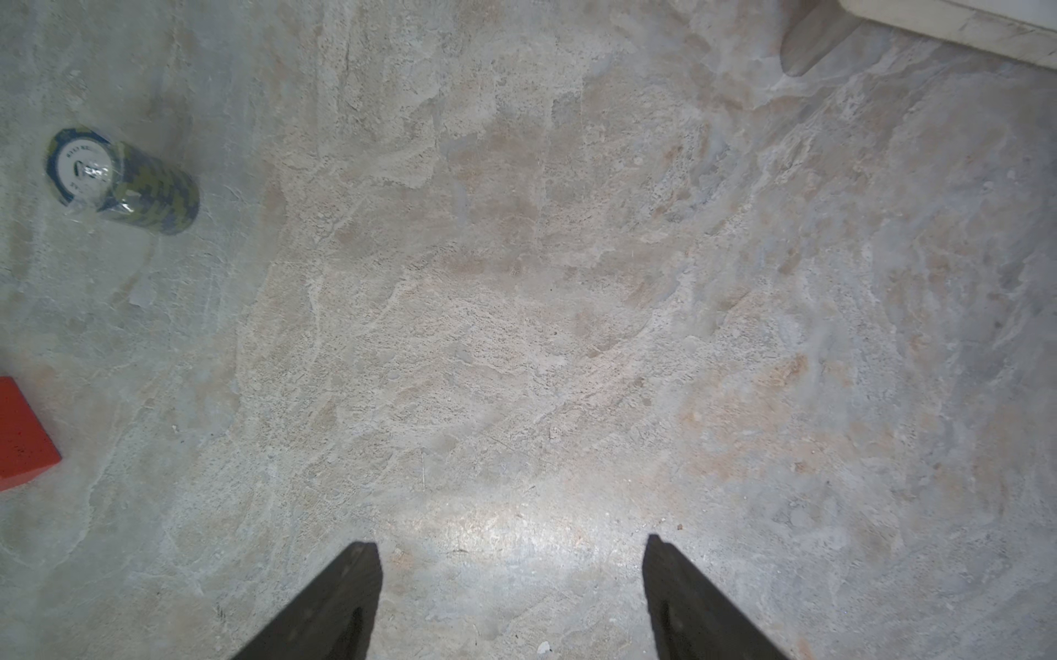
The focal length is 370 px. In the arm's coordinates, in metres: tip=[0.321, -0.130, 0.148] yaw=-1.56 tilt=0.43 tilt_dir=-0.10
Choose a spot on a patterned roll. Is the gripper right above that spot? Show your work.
Patterned roll: at (122, 180)
Going straight down, the gripper lands at: (504, 420)
Error right in the image: about -0.184 m
Error up in the image: about 0.123 m
Image right, in the arm's axes = (cos(yaw), sin(yaw)) = (cos(-1.56), sin(-1.56)) = (0.011, -1.000)
Image up, in the arm's axes = (-sin(yaw), cos(yaw)) = (1.000, 0.011)
Move = error right * image right + error up * image up = -0.184 * (0.011, -1.000) + 0.123 * (1.000, 0.011) = (0.121, 0.185) m
Goal = tip + move = (0.321, -0.130) + (0.121, 0.185) = (0.442, 0.055) m
Distance to move = sqrt(0.121^2 + 0.185^2) = 0.221 m
Lined up (within 0.02 m)? 0.221 >= 0.02, so no
